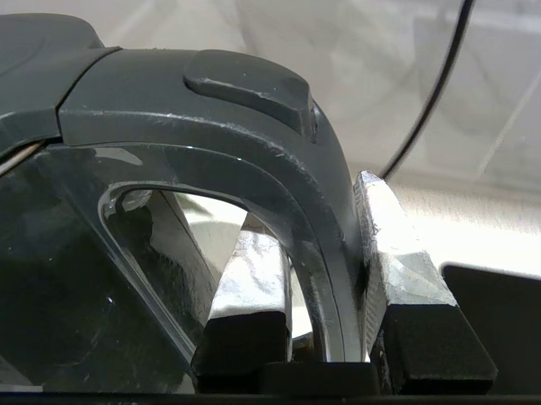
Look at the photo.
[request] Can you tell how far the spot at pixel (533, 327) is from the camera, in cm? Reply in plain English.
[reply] Estimated at 31.6 centimetres.
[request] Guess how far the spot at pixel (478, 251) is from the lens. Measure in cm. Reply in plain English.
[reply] Maybe 37.3 centimetres.
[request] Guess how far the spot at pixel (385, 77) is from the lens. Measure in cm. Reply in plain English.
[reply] 29.4 centimetres.
